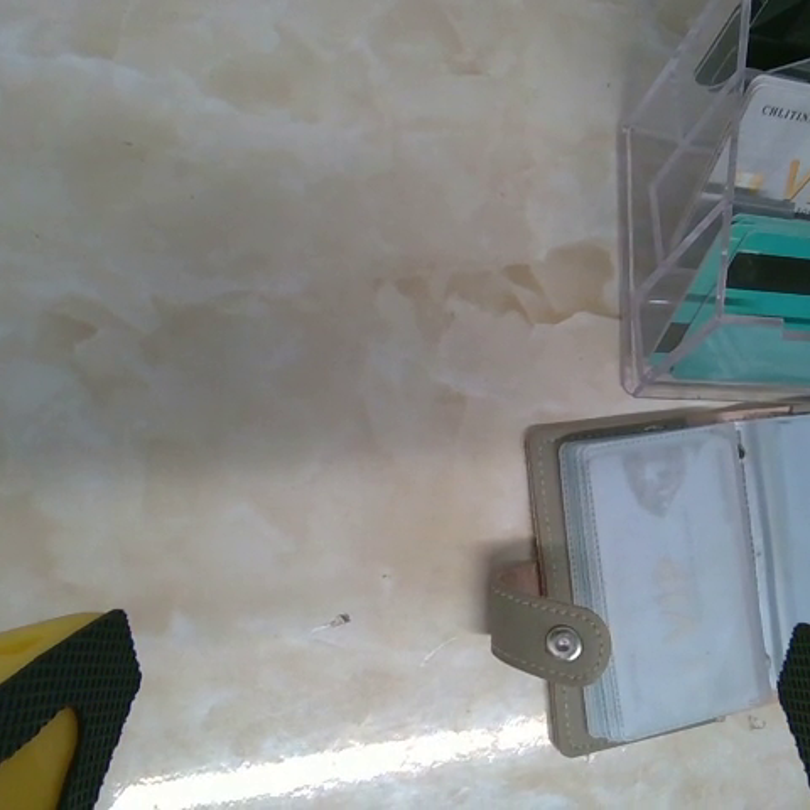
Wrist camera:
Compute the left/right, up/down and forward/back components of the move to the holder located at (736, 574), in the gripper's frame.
right by 9.3 centimeters; down by 7.5 centimeters; forward by 10.7 centimeters

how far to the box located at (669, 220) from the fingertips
16.2 centimeters

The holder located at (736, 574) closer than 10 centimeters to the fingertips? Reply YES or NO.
NO

